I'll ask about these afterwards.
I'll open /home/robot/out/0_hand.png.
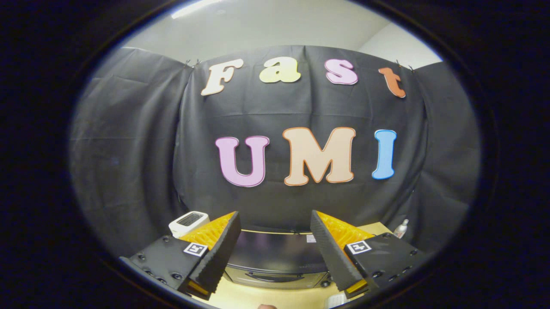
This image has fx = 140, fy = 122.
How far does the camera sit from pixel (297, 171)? about 67.6 centimeters
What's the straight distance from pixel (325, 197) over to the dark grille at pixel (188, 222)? about 69.8 centimeters
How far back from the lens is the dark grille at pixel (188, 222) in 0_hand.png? about 49.4 centimeters
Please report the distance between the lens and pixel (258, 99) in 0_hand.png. about 68.9 centimeters
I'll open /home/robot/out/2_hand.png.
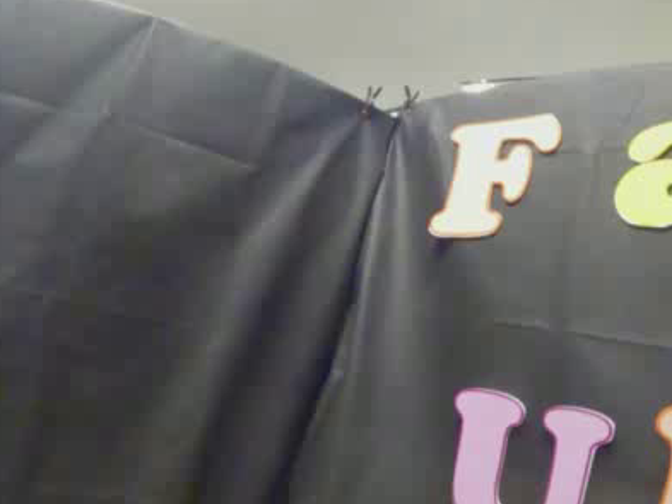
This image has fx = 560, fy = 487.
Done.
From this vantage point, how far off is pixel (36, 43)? about 97.9 centimeters
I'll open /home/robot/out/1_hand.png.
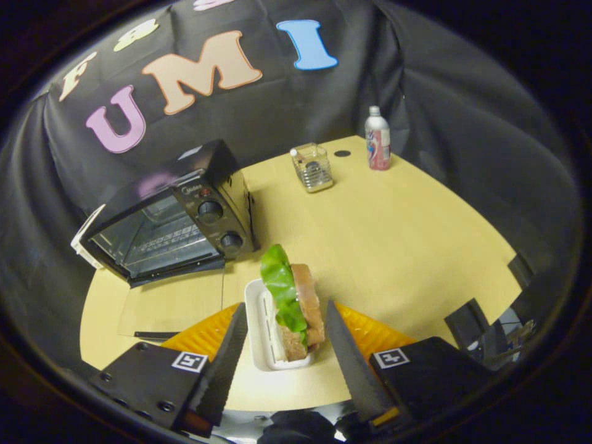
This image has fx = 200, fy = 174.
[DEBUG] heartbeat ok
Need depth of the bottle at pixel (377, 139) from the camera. about 43.0 centimeters
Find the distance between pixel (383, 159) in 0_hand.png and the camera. about 61.1 centimeters
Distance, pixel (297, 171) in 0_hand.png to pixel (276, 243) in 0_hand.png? about 39.7 centimeters
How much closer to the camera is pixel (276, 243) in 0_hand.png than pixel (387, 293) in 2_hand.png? 84.2 centimeters
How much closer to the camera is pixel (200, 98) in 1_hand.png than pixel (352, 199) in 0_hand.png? 15.3 centimeters
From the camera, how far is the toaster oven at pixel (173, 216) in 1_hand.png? about 48.0 centimeters
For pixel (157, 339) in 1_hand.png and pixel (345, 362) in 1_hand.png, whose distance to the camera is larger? pixel (157, 339) in 1_hand.png
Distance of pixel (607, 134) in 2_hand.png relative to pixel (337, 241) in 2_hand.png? about 66.9 centimeters
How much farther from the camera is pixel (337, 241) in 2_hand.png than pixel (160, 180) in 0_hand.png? 67.8 centimeters
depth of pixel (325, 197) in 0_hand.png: about 67.8 centimeters
